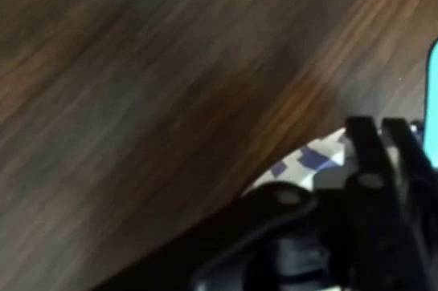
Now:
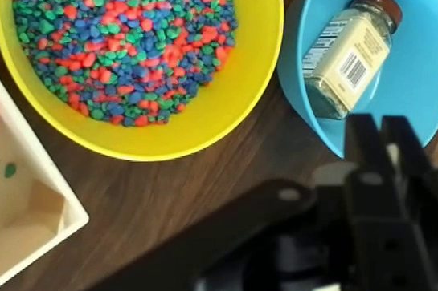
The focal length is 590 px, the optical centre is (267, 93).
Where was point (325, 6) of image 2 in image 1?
out of view
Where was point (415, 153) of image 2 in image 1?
on the gripper
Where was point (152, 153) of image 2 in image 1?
out of view
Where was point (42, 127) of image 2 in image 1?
out of view
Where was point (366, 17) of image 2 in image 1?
out of view
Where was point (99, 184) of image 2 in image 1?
out of view
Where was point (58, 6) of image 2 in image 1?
out of view
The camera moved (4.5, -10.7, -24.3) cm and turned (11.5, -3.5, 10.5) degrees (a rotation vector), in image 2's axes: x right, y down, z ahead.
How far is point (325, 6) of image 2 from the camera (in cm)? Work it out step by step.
In image 1: out of view, so can't triangulate
Depth ~ 48.5 cm
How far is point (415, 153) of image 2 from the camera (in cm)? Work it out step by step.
In image 1: it moves with the camera, so can't triangulate
Depth ~ 14.3 cm
